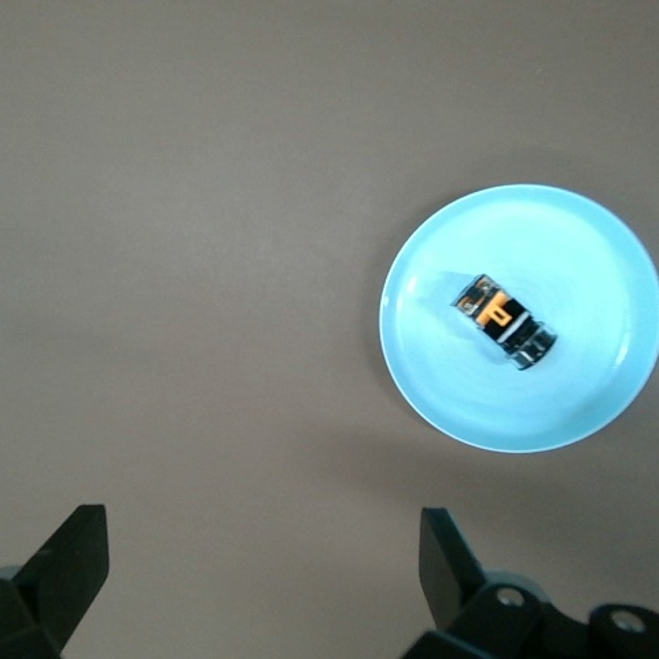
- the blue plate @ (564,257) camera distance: 370 millimetres
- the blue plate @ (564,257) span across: 186 millimetres
